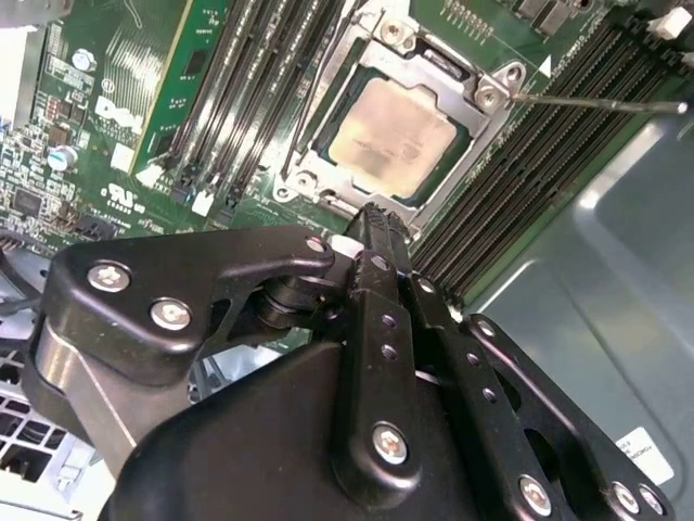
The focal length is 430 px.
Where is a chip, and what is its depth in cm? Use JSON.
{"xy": [394, 136], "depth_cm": 17.7}
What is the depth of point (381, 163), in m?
0.184
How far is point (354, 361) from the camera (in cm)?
7.7
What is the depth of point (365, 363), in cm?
7.6
